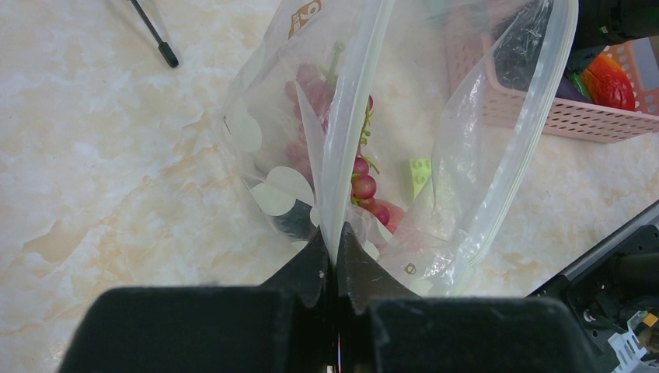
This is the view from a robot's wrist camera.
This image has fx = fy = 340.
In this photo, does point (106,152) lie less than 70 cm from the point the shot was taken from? Yes
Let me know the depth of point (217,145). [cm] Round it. 32 cm or so.
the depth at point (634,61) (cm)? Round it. Roughly 47 cm.
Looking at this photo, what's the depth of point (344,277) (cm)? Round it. It's 9 cm away.
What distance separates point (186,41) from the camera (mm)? Maybe 334 mm.
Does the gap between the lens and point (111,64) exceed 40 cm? No
